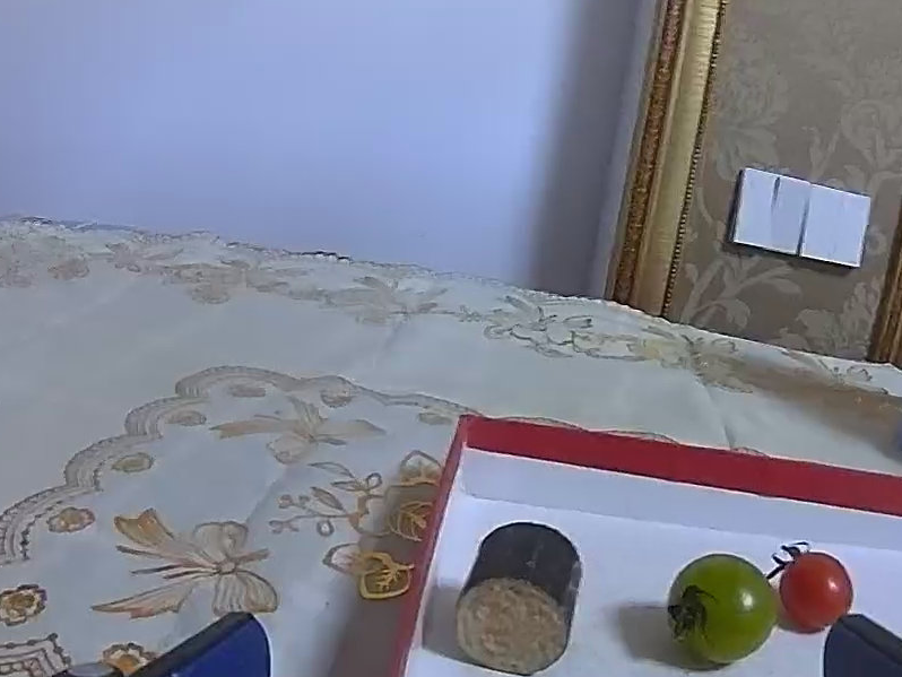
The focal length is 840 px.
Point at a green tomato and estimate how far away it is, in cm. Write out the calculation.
Position in the image: (719, 606)
Edges: (682, 646), (758, 571)
Span in the image = sqrt((758 - 682)^2 + (646 - 571)^2) = 107 px
Actual span: about 3.3 cm
Distance from the camera = focal length * actual span / span in the image = 840 * 3.3 / 107 = 25.9 cm
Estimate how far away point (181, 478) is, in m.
0.315
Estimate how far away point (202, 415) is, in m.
0.376
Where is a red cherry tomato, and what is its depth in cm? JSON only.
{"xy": [813, 586], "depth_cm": 28.3}
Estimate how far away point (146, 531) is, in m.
0.273
